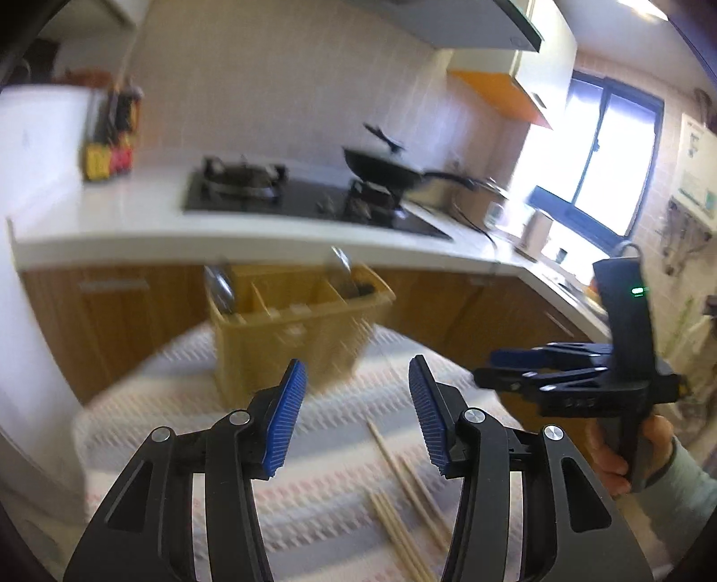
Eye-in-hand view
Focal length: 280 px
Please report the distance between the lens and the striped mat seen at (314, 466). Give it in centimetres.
25.2 centimetres.
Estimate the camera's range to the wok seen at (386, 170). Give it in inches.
28.1 inches.
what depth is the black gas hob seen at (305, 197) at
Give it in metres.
0.671 metres.
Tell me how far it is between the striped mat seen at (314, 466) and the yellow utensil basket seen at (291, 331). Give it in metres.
0.151 metres.
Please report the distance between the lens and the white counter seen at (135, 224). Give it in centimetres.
31.6 centimetres.
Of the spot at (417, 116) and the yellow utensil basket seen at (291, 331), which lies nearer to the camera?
The yellow utensil basket seen at (291, 331).
